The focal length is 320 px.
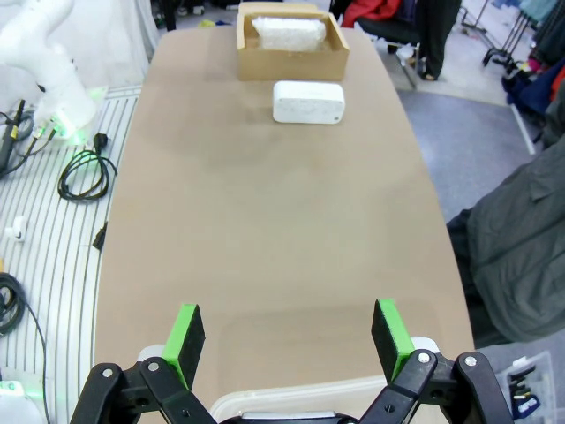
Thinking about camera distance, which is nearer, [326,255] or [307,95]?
[326,255]

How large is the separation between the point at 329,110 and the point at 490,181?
1.760 metres

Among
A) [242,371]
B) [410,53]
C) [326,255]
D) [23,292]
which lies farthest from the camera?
[410,53]

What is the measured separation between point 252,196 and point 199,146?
0.150 meters

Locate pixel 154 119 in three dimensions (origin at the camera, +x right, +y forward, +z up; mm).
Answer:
(-268, 612, 205)

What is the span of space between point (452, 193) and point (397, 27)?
1.166 m

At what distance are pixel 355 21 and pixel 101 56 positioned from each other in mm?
1639

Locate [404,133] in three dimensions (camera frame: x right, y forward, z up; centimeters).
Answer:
(25.8, 63.6, 18.0)

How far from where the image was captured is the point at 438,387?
0.084 m

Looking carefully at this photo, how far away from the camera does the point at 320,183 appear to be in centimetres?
56.0

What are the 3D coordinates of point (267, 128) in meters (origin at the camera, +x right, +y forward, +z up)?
(-0.032, 0.613, 0.176)

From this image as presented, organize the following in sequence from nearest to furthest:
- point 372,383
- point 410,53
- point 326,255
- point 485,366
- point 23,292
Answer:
point 485,366
point 372,383
point 326,255
point 23,292
point 410,53

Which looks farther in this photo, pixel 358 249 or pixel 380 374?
pixel 358 249

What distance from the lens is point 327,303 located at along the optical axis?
1.515 feet

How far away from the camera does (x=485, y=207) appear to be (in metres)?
0.564

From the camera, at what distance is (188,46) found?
0.744m

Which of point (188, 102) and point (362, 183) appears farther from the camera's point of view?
point (188, 102)

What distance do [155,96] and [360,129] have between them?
0.451 metres

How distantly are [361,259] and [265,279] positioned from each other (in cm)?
15.5

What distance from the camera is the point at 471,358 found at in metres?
0.085

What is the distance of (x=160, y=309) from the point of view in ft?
1.443

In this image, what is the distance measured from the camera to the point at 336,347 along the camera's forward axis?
16.97 inches

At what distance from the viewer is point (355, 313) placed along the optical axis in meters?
0.456
